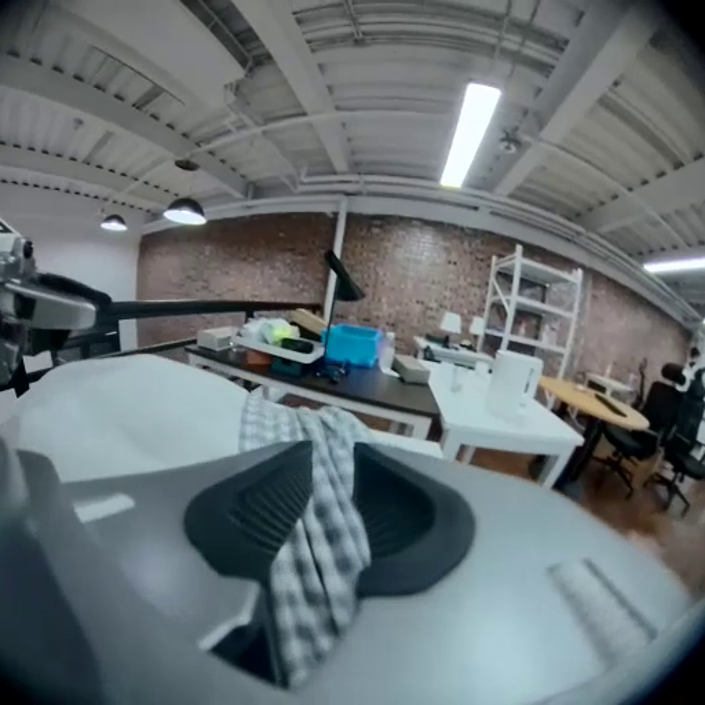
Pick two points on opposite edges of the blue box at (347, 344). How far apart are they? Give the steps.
Real size ≈ 26.6 cm
Edge pixels: (328, 341), (379, 349)
Size in the image = √((379 − 328)² + (349 − 341)²) = 52 px
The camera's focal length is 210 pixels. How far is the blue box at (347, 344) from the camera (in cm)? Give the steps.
Depth = focal length × real size ÷ size in the image = 210 × 26.6 ÷ 52 = 107.4 cm
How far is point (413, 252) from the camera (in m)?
2.571
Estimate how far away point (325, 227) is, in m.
2.873
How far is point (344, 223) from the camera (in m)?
2.776
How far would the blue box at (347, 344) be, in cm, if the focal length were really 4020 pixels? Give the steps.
Depth = focal length × real size ÷ size in the image = 4020 × 26.6 ÷ 52 = 2056.4 cm
